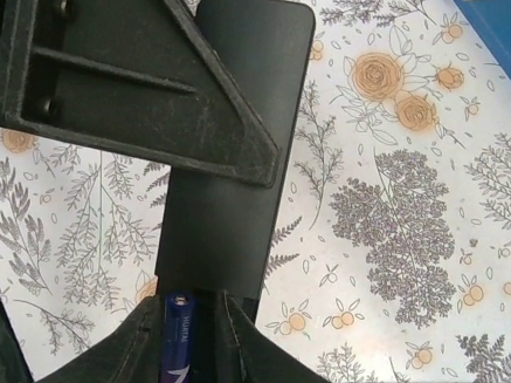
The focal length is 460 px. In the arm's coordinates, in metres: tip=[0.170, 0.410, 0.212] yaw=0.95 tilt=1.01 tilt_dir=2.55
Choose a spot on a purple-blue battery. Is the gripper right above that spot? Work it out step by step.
Purple-blue battery: pixel (180, 305)
Going straight down, the gripper lands at: (189, 305)
Error right in the picture ≈ -0.004 m
Error up in the picture ≈ 0.000 m
Picture right, in the arm's axes = (cos(yaw), sin(yaw)) = (cos(0.95), sin(0.95)) = (0.582, 0.813)
Picture up, in the arm's axes = (-sin(yaw), cos(yaw)) = (-0.813, 0.582)
Move = error right × picture right + error up × picture up = -0.004 × (0.582, 0.813) + 0.000 × (-0.813, 0.582) = (-0.002, -0.003) m
New position = tip + move = (0.170, 0.410) + (-0.002, -0.003) = (0.168, 0.407) m
Length of the move = √((-0.002)² + (-0.003)²) = 0.004 m
Lined up (within 0.02 m)? 0.004 < 0.02, so yes
